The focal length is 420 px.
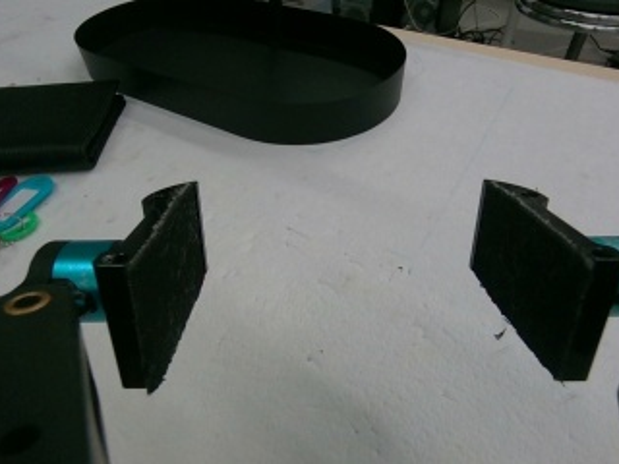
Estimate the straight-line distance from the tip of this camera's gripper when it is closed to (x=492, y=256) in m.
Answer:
0.038

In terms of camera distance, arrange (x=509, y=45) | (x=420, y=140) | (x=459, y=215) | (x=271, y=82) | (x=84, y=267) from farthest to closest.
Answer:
(x=509, y=45), (x=271, y=82), (x=420, y=140), (x=459, y=215), (x=84, y=267)

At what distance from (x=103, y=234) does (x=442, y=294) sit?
0.173 metres

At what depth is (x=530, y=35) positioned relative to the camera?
1.940 meters

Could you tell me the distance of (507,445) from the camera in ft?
0.468

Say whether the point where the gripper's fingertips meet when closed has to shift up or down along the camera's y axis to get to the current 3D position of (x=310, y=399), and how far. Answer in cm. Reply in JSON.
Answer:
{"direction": "down", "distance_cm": 5.6}

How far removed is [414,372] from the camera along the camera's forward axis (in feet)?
0.532

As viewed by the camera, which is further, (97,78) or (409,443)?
(97,78)

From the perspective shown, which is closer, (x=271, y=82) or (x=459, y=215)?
(x=459, y=215)

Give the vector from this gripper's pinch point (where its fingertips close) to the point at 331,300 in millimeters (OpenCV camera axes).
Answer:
(2, 24, 75)

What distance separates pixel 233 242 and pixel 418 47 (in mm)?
280

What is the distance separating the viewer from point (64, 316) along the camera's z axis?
6.6 cm

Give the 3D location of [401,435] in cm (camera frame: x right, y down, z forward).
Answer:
(3.2, 7.1, 14.6)

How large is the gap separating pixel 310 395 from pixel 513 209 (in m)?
0.102

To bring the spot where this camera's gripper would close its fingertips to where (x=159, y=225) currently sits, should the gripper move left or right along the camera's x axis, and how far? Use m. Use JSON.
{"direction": "left", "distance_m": 0.039}

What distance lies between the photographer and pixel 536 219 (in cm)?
8.6

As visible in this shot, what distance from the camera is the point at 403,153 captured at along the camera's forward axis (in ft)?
0.868

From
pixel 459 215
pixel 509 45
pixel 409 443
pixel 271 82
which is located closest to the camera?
pixel 409 443

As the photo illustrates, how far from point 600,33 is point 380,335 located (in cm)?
95.6

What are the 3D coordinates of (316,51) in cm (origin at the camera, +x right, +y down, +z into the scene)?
(0.6, -16.1, 37.4)

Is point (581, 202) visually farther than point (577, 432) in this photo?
Yes

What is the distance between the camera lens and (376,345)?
0.171 meters

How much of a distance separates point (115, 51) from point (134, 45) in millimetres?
19

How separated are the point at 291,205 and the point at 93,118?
15.2 cm

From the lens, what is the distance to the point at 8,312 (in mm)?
66

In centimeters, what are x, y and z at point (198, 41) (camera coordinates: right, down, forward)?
(-10.8, -18.5, 40.4)

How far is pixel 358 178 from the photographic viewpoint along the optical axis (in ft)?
0.813
